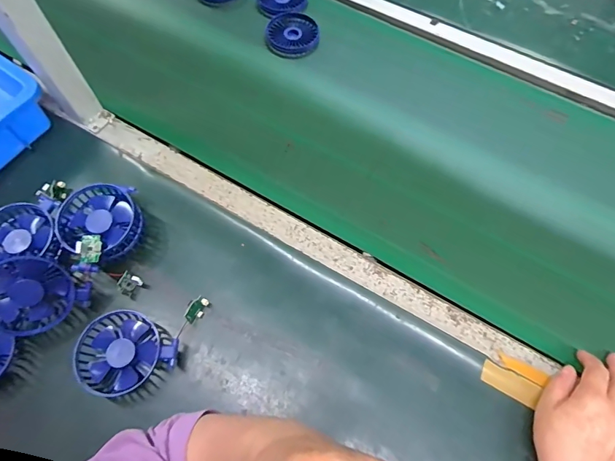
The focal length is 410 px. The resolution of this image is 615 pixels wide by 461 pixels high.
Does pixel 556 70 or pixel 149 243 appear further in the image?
pixel 556 70

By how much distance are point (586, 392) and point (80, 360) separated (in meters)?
0.54

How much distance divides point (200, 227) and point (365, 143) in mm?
375

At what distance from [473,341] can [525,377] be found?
0.06 meters

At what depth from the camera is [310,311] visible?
19.45 inches

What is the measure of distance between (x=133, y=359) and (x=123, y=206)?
18.2 centimetres

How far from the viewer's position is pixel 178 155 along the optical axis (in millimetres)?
592

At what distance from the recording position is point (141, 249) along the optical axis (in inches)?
20.96

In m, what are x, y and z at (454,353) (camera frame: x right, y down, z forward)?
(0.167, 0.140, 0.470)

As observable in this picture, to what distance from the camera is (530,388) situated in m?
0.45

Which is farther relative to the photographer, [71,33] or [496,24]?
[496,24]

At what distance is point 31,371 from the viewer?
0.48 meters

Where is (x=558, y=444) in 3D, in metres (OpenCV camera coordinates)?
(0.239, 0.204, 0.394)

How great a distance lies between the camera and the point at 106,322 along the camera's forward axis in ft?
1.57

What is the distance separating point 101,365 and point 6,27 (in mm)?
407

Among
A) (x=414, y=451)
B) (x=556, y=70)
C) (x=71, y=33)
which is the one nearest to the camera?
(x=414, y=451)

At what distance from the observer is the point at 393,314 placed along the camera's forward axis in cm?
49.0

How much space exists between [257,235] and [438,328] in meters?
0.25

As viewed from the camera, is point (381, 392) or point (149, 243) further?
point (149, 243)

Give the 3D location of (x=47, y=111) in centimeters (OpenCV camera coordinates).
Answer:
(-39.0, -17.7, 61.8)

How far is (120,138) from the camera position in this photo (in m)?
0.60

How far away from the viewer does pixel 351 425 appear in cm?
44.6

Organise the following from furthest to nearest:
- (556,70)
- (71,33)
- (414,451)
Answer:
(556,70) > (71,33) > (414,451)
